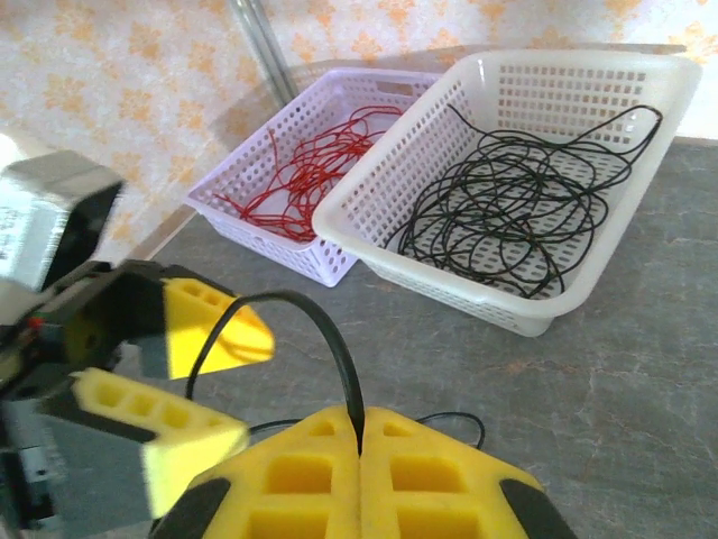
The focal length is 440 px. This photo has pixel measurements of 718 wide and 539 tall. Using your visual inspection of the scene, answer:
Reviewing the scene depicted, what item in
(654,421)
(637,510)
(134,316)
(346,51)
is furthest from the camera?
(346,51)

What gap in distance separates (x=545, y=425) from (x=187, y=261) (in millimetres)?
506

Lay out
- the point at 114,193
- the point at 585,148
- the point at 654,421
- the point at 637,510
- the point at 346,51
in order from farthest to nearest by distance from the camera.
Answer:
the point at 346,51 > the point at 585,148 > the point at 654,421 > the point at 637,510 > the point at 114,193

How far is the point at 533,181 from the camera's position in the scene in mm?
516

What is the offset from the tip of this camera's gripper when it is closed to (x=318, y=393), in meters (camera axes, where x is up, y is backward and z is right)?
(-0.090, -0.336, -0.045)

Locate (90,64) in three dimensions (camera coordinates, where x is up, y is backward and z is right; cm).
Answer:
(28.0, -60.4, -38.0)

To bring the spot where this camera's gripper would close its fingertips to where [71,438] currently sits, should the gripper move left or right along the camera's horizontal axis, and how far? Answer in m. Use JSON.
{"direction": "left", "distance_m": 0.095}

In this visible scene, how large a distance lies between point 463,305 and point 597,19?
357 mm

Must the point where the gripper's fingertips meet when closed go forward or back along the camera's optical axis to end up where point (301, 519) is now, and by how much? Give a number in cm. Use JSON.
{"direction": "back", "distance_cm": 3.6}

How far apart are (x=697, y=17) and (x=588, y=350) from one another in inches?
13.76

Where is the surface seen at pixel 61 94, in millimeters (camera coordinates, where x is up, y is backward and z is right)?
(231, -588, -409)

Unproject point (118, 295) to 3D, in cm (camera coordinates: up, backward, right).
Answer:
(-1.5, -21.4, -12.1)

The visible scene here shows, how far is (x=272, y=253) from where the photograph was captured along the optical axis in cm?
54.6

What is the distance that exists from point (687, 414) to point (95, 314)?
397mm

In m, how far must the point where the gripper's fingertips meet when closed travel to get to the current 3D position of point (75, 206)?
0.128

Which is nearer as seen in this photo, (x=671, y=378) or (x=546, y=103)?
(x=671, y=378)

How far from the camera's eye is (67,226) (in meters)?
0.153

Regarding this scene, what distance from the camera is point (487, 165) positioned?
0.556 metres

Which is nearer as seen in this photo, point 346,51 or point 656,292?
point 656,292

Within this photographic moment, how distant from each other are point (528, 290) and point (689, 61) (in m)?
0.273

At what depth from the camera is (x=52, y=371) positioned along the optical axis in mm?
154

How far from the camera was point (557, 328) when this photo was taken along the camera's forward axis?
0.401 m

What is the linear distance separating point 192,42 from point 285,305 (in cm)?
48.7

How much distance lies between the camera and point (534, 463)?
33.6 centimetres

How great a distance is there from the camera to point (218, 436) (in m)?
0.160

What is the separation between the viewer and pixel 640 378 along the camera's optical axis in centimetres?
35.2

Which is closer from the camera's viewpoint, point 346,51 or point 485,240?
point 485,240
